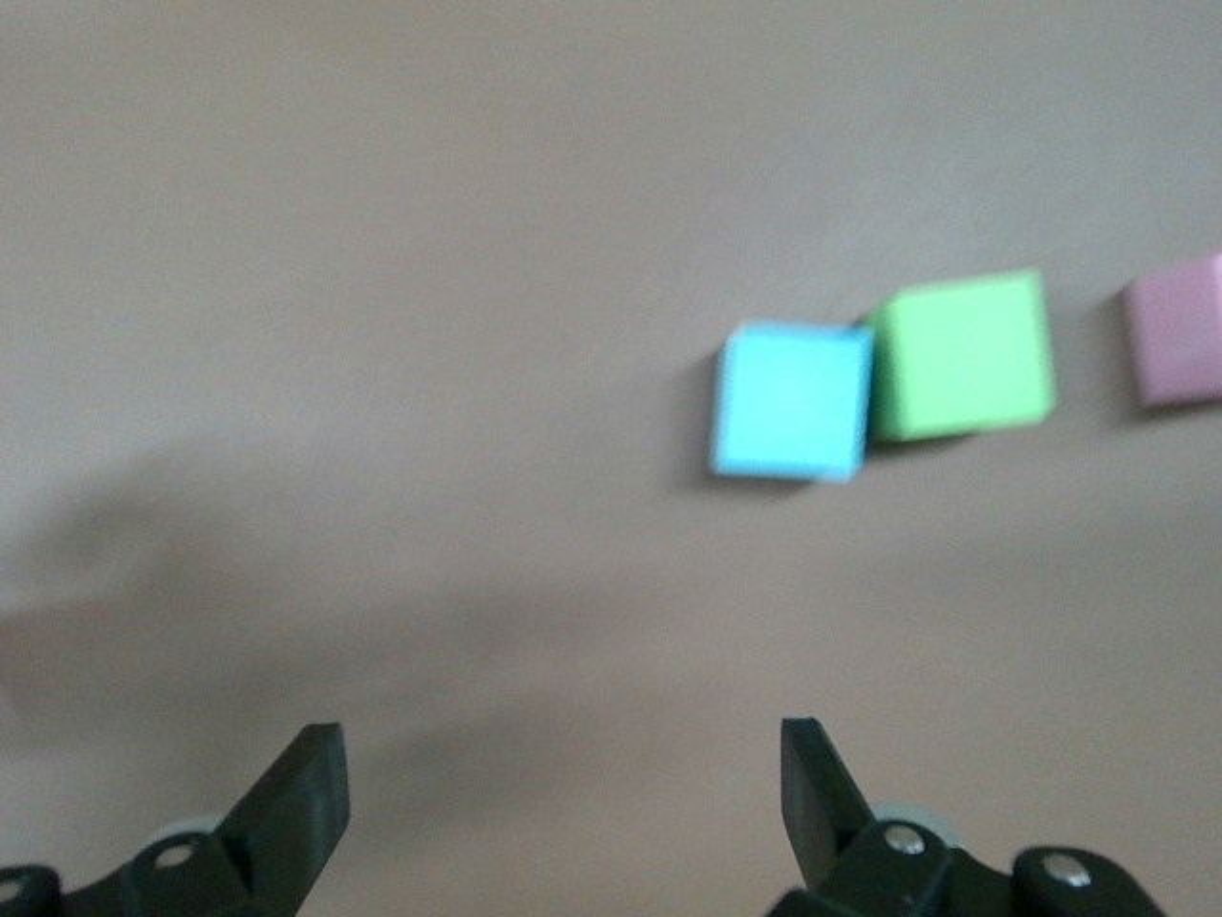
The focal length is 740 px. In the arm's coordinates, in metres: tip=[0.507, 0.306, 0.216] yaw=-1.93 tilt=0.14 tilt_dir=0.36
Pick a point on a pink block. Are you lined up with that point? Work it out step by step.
Pink block: pixel (1173, 306)
Where the gripper would land: (631, 573)
Gap right in the image ≈ 0.252 m
Gap up in the image ≈ 0.125 m
Image right, in the arm's axes = (cos(yaw), sin(yaw)) = (cos(-1.93), sin(-1.93)) = (-0.352, -0.936)
Image up, in the arm's axes = (-sin(yaw), cos(yaw)) = (0.936, -0.352)
Move = gap right × image right + gap up × image up = 0.252 × (-0.352, -0.936) + 0.125 × (0.936, -0.352) = (0.028, -0.280) m
Goal = tip + move = (0.507, 0.306) + (0.028, -0.280) = (0.535, 0.026) m
Length of the move = √(0.028² + (-0.280)²) = 0.281 m
Lined up (within 0.02 m)? 0.281 ≥ 0.02, so no
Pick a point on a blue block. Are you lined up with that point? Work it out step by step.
Blue block: pixel (791, 409)
Where the gripper would land: (631, 573)
Gap right in the image ≈ 0.074 m
Gap up in the image ≈ 0.079 m
Image right, in the arm's axes = (cos(yaw), sin(yaw)) = (cos(-1.93), sin(-1.93)) = (-0.352, -0.936)
Image up, in the arm's axes = (-sin(yaw), cos(yaw)) = (0.936, -0.352)
Move = gap right × image right + gap up × image up = 0.074 × (-0.352, -0.936) + 0.079 × (0.936, -0.352) = (0.048, -0.097) m
Goal = tip + move = (0.507, 0.306) + (0.048, -0.097) = (0.555, 0.209) m
Length of the move = √(0.048² + (-0.097)²) = 0.108 m
Lined up (within 0.02 m)? 0.108 ≥ 0.02, so no
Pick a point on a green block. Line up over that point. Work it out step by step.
Green block: pixel (961, 344)
Where the gripper would land: (631, 573)
Gap right in the image ≈ 0.145 m
Gap up in the image ≈ 0.105 m
Image right, in the arm's axes = (cos(yaw), sin(yaw)) = (cos(-1.93), sin(-1.93)) = (-0.352, -0.936)
Image up, in the arm's axes = (-sin(yaw), cos(yaw)) = (0.936, -0.352)
Move = gap right × image right + gap up × image up = 0.145 × (-0.352, -0.936) + 0.105 × (0.936, -0.352) = (0.047, -0.173) m
Goal = tip + move = (0.507, 0.306) + (0.047, -0.173) = (0.554, 0.133) m
Length of the move = √(0.047² + (-0.173)²) = 0.179 m
Already lined up (within 0.02 m)? 0.179 ≥ 0.02, so no
